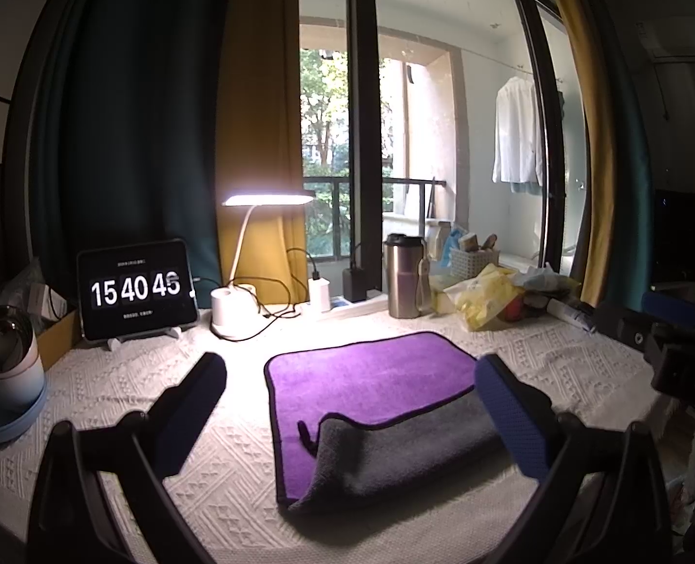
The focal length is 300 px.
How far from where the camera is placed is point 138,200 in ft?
1.581

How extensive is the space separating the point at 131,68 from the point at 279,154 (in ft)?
1.314

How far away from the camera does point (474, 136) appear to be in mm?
2165

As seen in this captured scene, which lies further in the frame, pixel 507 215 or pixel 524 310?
pixel 507 215

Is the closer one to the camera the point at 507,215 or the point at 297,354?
the point at 297,354

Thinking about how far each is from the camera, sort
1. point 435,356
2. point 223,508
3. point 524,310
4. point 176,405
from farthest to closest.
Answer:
point 524,310 > point 435,356 > point 223,508 > point 176,405

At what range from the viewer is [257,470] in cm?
23.5

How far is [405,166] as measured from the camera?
2.886m

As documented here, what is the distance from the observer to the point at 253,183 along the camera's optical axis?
537mm

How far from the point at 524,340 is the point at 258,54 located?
73.1cm

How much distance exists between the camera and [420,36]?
1790 millimetres

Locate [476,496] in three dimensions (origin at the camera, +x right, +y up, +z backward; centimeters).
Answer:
(11.2, -18.9, -19.3)

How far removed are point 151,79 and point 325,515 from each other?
2.399ft

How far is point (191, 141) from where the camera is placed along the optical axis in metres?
0.479

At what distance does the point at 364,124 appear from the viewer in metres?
0.693

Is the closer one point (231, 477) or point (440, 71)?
point (231, 477)

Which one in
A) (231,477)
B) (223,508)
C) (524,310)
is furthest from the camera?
(524,310)

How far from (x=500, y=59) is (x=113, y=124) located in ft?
9.957

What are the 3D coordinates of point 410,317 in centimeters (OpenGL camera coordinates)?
(12.6, -7.3, -59.4)

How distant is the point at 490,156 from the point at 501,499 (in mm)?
2658

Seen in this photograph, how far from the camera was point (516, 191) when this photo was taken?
1.879m

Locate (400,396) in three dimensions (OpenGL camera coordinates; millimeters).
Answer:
(66, -142, -347)

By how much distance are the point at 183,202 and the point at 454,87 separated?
8.041 ft
